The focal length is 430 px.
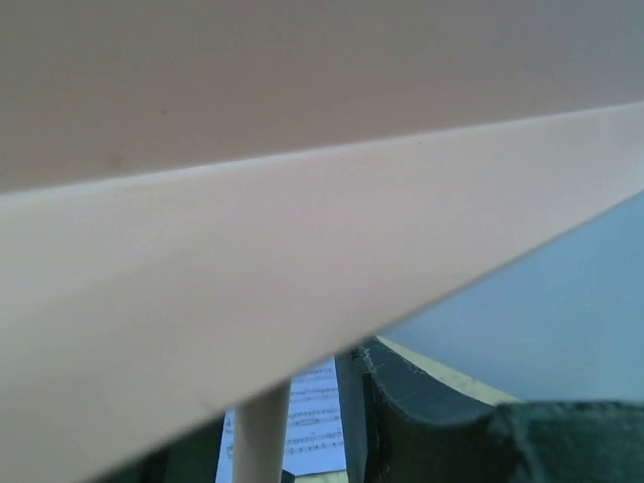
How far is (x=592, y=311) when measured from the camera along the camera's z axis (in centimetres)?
59.6

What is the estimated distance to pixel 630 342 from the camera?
22.92 inches

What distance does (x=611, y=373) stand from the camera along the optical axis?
23.84 inches

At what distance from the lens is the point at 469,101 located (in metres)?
0.146

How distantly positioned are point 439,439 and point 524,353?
27.60 inches

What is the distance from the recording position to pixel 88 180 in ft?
0.282

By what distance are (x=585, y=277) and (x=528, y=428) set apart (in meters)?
0.651

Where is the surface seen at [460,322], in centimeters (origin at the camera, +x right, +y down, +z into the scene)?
(22.2, 13.1, 70.4)

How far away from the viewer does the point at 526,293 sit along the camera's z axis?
636 millimetres

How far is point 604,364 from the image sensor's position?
60.6 cm

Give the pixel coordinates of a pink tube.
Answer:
[260, 438]

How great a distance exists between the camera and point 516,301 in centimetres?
64.8

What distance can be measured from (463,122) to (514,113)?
0.028 meters

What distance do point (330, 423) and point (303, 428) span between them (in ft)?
0.124

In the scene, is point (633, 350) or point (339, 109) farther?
point (633, 350)

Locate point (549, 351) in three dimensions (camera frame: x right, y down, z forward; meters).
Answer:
(0.333, 0.162, 0.641)

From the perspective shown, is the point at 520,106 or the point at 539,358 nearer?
the point at 520,106

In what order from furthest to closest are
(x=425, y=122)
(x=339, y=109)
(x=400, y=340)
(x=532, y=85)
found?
(x=400, y=340) > (x=532, y=85) > (x=425, y=122) > (x=339, y=109)
